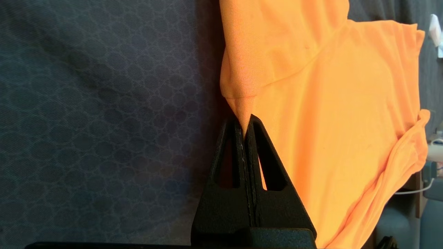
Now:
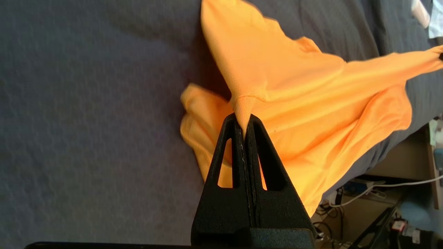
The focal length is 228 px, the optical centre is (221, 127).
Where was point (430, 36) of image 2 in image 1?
[439, 55]
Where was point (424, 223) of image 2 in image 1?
[405, 231]
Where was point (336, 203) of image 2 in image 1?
hidden
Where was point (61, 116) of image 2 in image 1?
out of view
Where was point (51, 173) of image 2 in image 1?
out of view
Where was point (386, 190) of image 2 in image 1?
hidden
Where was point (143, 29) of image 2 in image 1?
[174, 165]
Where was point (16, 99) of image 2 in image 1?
out of view
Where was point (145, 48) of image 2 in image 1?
[177, 193]
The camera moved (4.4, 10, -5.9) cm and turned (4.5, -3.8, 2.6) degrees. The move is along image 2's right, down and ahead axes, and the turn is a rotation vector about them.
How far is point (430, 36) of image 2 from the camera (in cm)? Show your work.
Same point in image 1: (439, 55)
Lens distortion: small
With the camera's turn undone = (439, 55) rotated by (-4.5, 3.8, -2.6) degrees = (461, 60)
Shift in x = 461 - 430 = 31 px
Pixels from centre = 461 - 221 = 240 px
Depth = (focal length × move right - pixels from centre × move ahead) / shift = (228 × 4.4 - 240 × (-5.9)) / 31 = (1003.2 - (-1416)) / 31 = 2419.2 / 31 = 78.0 cm
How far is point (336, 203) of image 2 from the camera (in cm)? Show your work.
Same point in image 1: hidden, so can't triangulate
Depth by eye ≈ 132.3 cm
